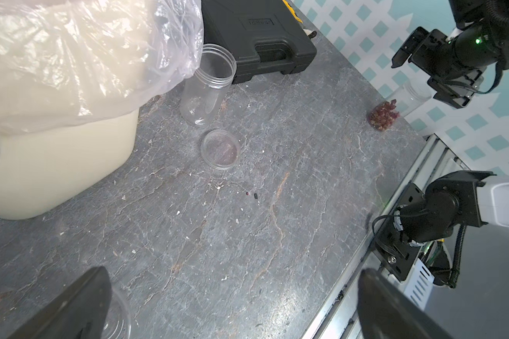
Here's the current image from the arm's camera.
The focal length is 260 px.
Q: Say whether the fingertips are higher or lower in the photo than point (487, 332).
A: Higher.
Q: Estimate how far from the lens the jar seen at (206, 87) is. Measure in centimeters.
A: 36.2 cm.
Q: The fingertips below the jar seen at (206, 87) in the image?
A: Yes.
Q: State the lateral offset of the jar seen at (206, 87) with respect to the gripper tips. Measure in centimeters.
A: 3.5 cm left.
